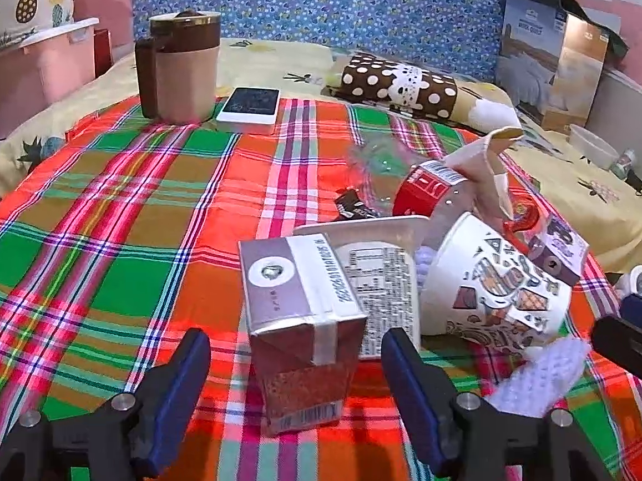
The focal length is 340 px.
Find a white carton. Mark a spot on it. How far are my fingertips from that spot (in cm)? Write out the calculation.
Where the fingertips would meet: pixel (297, 334), depth ≈ 13.1 cm
White carton: pixel (379, 283), depth ≈ 14.3 cm
Forward = object depth − fingertip depth = 14.3 − 13.1 = 1.2 cm
Right of the fingertips ≈ 3.5 cm
Down from the fingertips ≈ -1.9 cm
Straight-line distance = √(forward² + right² + down²) = √(1.2² + 3.5² + (-1.9)²) = 4.2 cm
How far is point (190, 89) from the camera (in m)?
0.347
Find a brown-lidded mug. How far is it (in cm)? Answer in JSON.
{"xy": [179, 72], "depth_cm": 33.1}
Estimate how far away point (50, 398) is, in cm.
12.5
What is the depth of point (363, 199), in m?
0.253
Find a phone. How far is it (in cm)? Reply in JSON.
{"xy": [248, 109], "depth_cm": 39.3}
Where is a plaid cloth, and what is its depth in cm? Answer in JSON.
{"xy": [79, 277], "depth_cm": 18.7}
